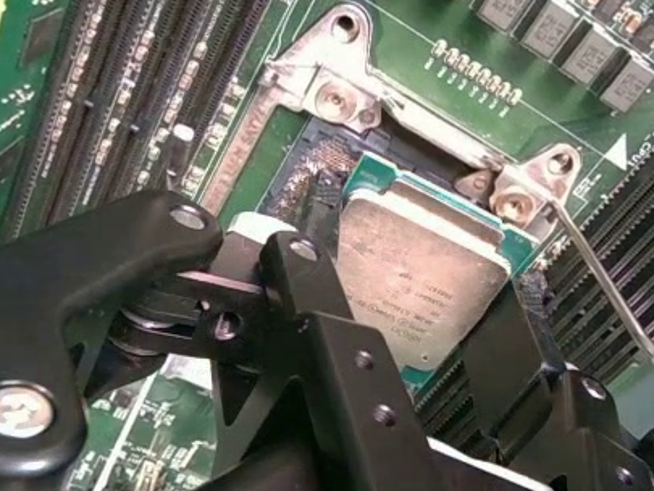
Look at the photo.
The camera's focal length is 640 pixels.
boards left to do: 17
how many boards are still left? 17 boards
Is the cpu at (423, 281) less than 10 inches away from where the picture was taken? Yes or no? Yes
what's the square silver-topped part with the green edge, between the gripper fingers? A CPU
What is the depth value of point (288, 288), in inches? Round it. 4 inches
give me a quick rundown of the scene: A black gripper is holding a silver-topped processor over an open socket on a green circuit board. A metal bracket frames the socket, and long dark slots run along both sides. A row of grey, blocky components sits at the top right.
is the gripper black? Yes, it's black.
